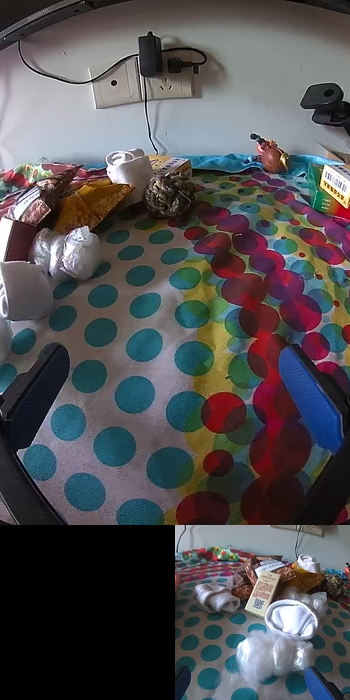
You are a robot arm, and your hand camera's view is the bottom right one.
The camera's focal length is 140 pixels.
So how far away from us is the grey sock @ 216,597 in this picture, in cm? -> around 19.2 cm
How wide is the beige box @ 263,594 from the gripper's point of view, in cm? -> around 3.2 cm
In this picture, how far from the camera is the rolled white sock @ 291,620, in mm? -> around 145 mm
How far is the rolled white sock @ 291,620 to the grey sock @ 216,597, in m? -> around 0.108 m
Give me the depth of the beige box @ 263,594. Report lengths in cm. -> around 17.9 cm
